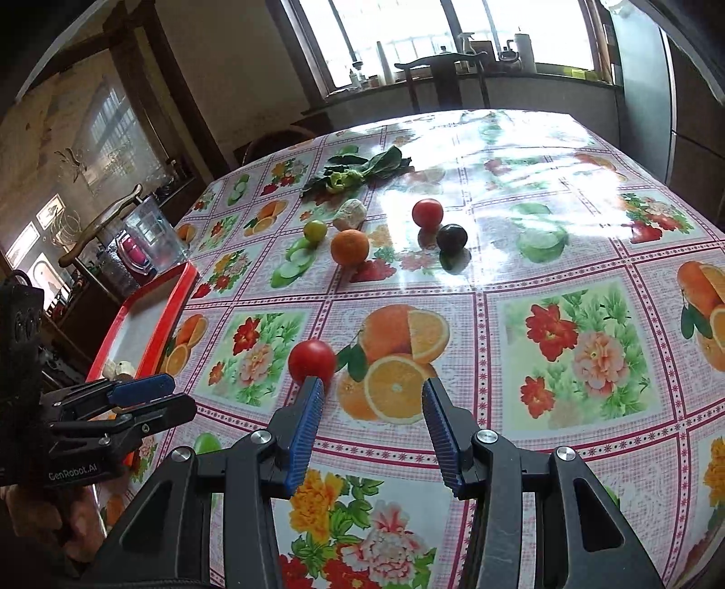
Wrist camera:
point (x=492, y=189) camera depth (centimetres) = 27.4
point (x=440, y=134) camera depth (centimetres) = 38.3
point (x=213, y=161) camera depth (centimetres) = 150.8
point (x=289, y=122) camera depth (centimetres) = 143.0
